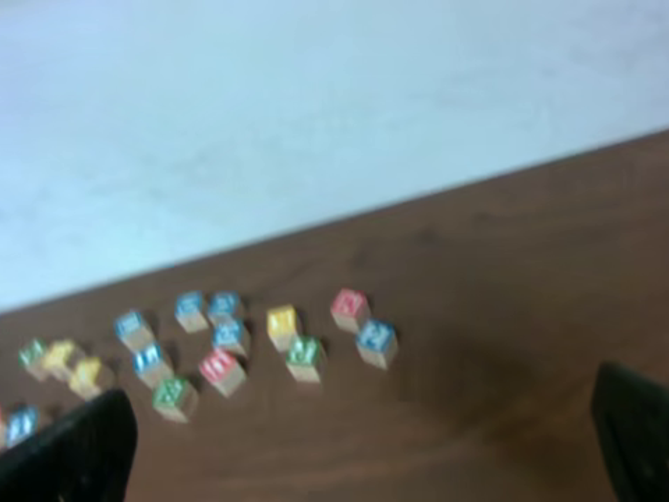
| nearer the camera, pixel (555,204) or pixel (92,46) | pixel (92,46) |
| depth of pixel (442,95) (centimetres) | 53.4 |
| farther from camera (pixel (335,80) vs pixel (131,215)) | pixel (131,215) |
